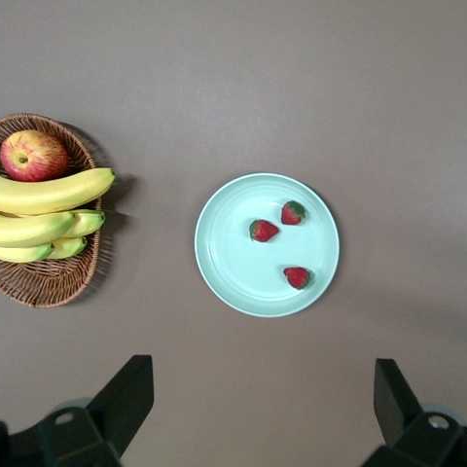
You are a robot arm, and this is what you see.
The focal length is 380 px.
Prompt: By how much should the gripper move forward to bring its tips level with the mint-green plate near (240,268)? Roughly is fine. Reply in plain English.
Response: Depth-wise, along the approach, the mint-green plate near (240,268) lies in front of the fingers by 0.38 meters.

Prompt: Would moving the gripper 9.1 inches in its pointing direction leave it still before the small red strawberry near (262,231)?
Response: Yes

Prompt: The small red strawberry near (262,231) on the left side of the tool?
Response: Yes

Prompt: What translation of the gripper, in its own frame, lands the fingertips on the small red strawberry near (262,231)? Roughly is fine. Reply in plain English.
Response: In the end effector's own frame, reaching the small red strawberry near (262,231) takes a move of 0.02 meters to the left, 0.04 meters up and 0.35 meters forward.

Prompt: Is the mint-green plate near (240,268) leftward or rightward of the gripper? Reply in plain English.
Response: In this image, the mint-green plate near (240,268) sits on the gripper's left.

